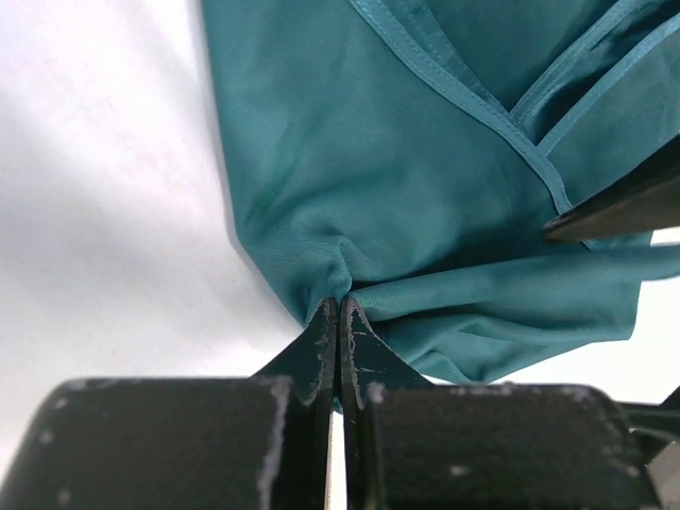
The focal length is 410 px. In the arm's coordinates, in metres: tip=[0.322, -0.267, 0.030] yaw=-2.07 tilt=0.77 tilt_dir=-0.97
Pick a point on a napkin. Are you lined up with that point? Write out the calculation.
Napkin: pixel (404, 181)
Spot straight below the gripper: (318, 295)
Gap right in the image: about 0.035 m
Gap up in the image: about 0.044 m
Image right, in the arm's axes = (cos(yaw), sin(yaw)) = (cos(-2.07), sin(-2.07)) = (-0.479, -0.878)
Image up, in the arm's axes = (-sin(yaw), cos(yaw)) = (0.878, -0.479)
Move = gap right * image right + gap up * image up = 0.035 * (-0.479, -0.878) + 0.044 * (0.878, -0.479) = (0.022, -0.052) m
Goal = tip + move = (0.322, -0.267) + (0.022, -0.052) = (0.344, -0.319) m
Length of the move = sqrt(0.022^2 + (-0.052)^2) = 0.056 m
Lined up (within 0.02 m)? 0.056 >= 0.02, so no
